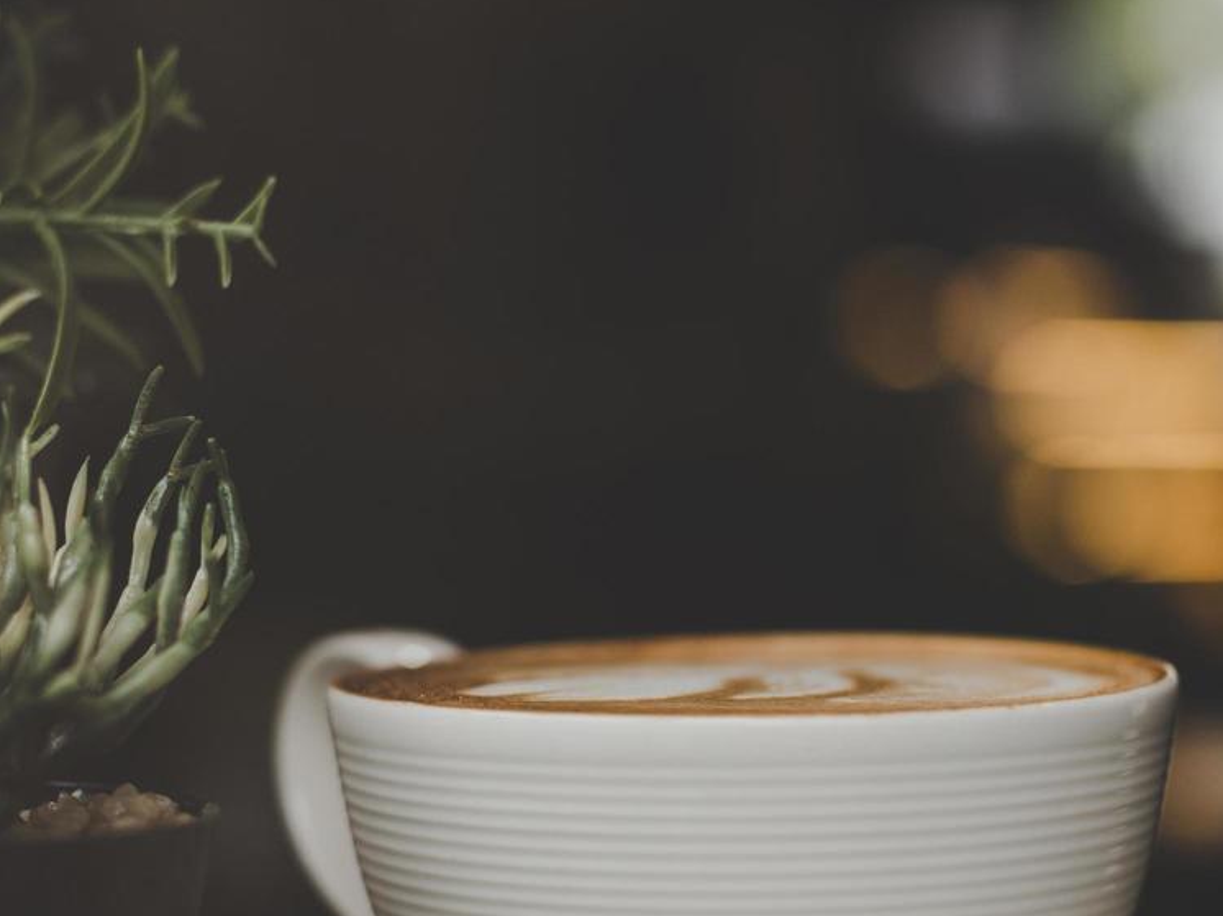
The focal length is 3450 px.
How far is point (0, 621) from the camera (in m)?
0.408
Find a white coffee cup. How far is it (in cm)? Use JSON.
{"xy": [731, 906], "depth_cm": 41.1}
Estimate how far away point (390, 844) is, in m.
0.434
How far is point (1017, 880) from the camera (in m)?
0.419
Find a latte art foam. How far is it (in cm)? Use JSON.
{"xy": [768, 677], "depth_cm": 49.3}
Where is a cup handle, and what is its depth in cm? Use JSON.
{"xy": [322, 762], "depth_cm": 50.7}
